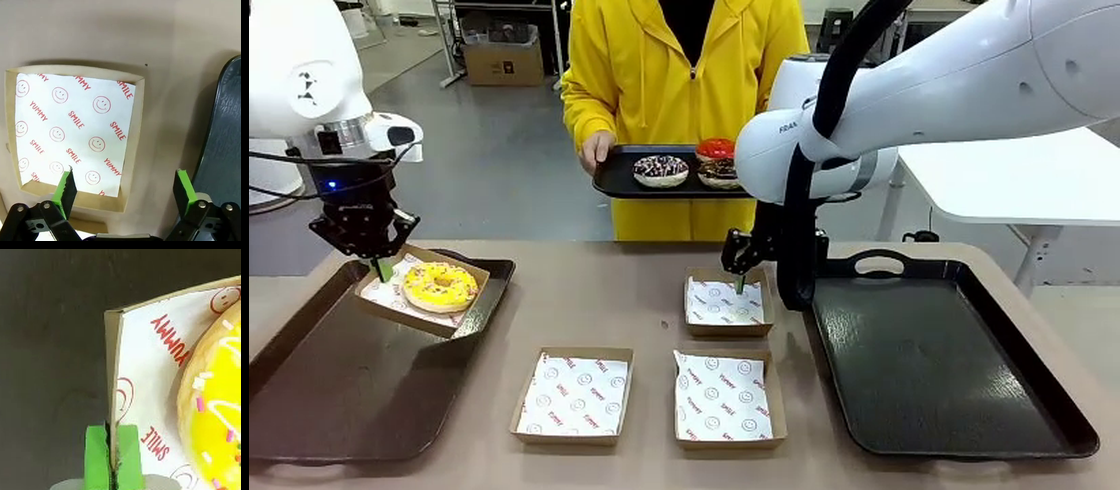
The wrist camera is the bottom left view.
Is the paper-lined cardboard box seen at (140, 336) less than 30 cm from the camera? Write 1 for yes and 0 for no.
1
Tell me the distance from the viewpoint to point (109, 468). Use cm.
Around 12.6 cm.
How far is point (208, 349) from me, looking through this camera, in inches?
Depth: 5.8 in.
